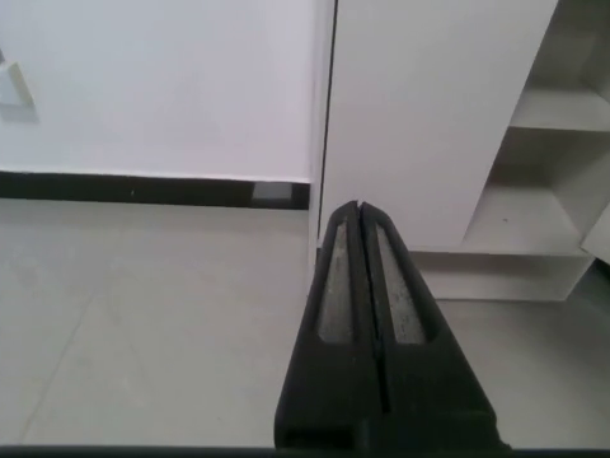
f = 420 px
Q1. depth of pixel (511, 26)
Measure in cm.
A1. 46.2cm

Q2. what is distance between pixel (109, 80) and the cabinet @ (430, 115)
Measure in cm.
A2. 58.9cm

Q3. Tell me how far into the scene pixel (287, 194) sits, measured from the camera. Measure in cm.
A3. 92.5cm

